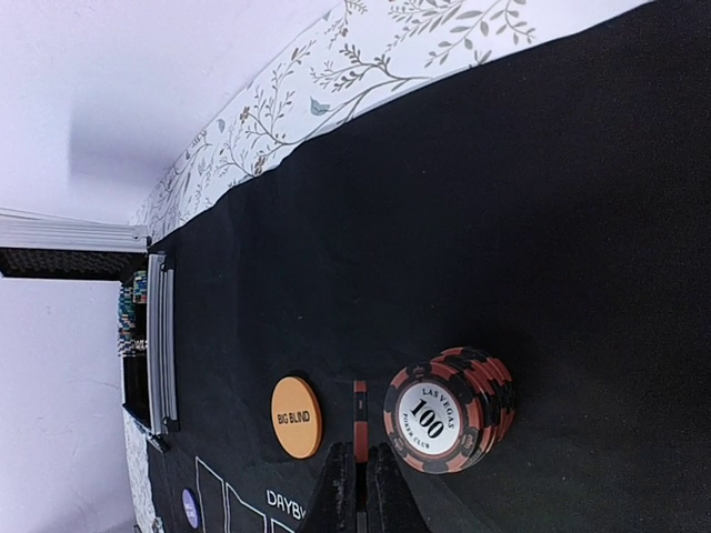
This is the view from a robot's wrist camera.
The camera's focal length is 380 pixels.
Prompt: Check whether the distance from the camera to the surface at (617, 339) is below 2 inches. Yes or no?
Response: No.

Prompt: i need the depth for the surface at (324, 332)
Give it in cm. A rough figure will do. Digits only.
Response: 19

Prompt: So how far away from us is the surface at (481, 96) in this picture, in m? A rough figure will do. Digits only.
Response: 0.14

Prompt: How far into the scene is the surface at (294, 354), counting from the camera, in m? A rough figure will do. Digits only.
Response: 0.21

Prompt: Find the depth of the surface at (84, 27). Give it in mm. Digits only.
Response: 209

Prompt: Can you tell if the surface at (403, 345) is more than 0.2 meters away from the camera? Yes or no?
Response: No.

